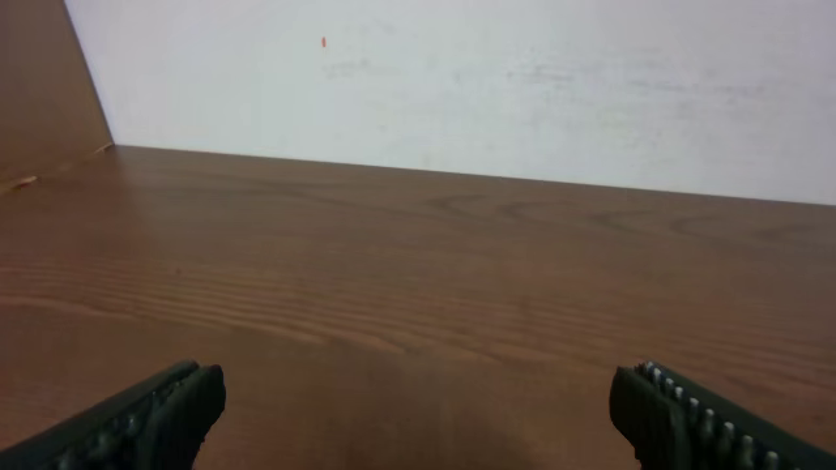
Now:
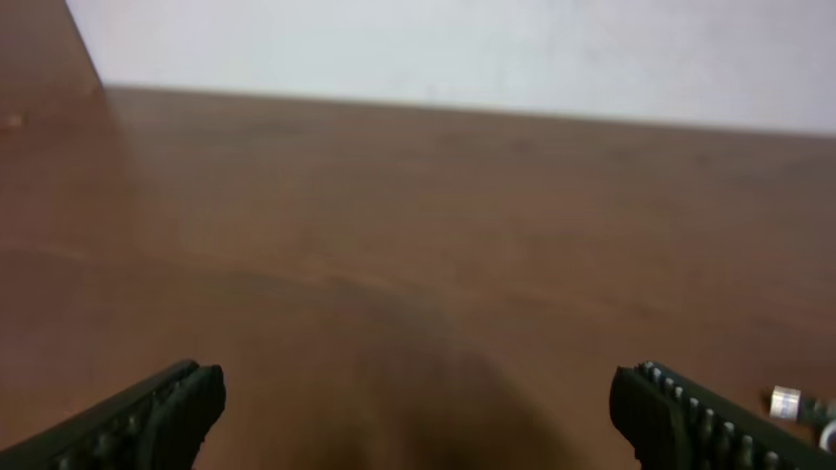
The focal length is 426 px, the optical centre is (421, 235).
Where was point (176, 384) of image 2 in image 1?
on the gripper
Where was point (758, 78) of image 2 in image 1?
[724, 152]
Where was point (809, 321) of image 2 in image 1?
[782, 383]
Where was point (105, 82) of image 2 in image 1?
[117, 141]
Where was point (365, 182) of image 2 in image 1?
[361, 242]
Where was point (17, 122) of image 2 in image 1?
[30, 180]
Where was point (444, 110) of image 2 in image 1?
[437, 174]
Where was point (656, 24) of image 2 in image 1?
[630, 103]
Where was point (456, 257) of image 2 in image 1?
[448, 317]
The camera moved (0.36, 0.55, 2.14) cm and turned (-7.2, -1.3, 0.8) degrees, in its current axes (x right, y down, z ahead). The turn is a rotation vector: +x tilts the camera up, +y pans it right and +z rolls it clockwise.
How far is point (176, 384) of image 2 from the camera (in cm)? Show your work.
In image 1: it moves with the camera, so can't triangulate
Depth by eye: about 8.3 cm
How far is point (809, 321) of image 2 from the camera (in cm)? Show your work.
In image 1: (782, 383)
Lens distortion: small
Without the rotation = (782, 383) rotated by (7.2, 1.3, -0.8) degrees = (788, 323)
Shift in x = 788 - 809 = -21 px
Pixels from centre = 788 - 421 = 367 px
Depth = (focal length * move right - pixels from centre * move ahead) / shift = (426 * 0.36 - 367 * 2.14) / (-21) = (153.36 - 785.38) / (-21) = -632.02 / (-21) = 30.1 cm
